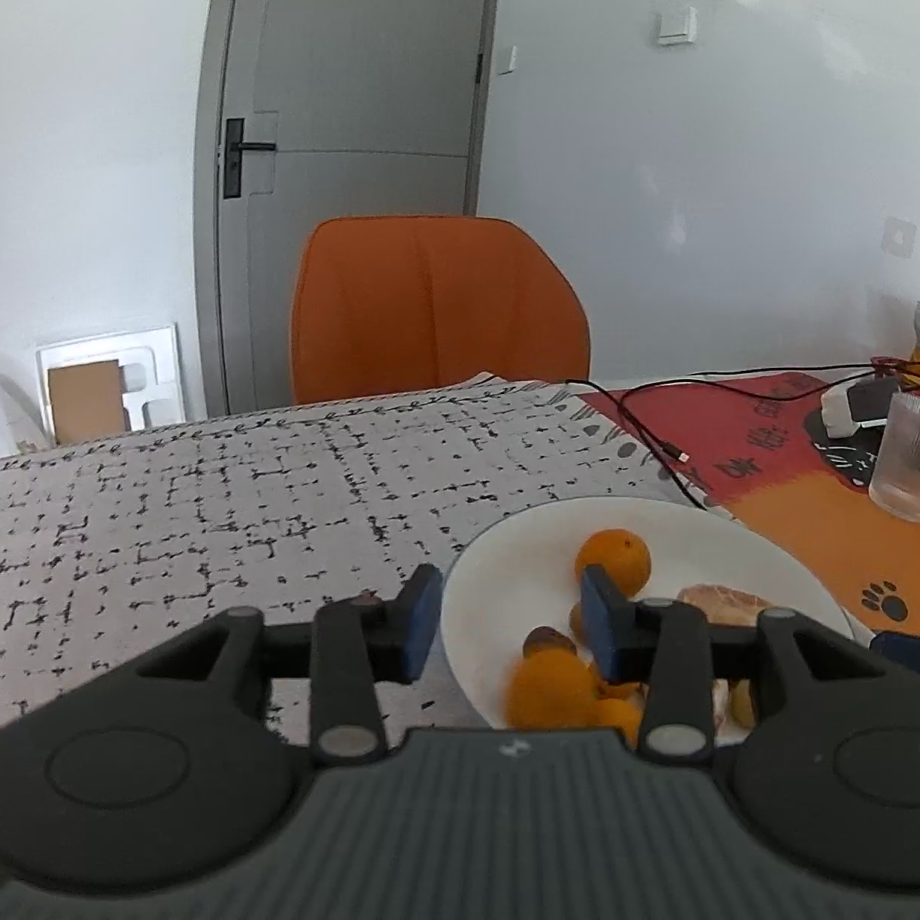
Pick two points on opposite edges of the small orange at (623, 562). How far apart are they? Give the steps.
Actual span ≈ 4.0 cm
Edge pixels: (581, 546), (650, 572)
Span in the image = √((650 - 581)² + (572 - 546)²) = 74 px
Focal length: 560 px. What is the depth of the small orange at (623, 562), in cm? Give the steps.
Depth = focal length × actual span / span in the image = 560 × 4.0 / 74 = 30.3 cm
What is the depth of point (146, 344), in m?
1.346
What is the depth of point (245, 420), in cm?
46.1
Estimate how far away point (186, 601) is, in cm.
25.6
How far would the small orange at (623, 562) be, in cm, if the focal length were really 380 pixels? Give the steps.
Depth = focal length × actual span / span in the image = 380 × 4.0 / 74 = 20.5 cm
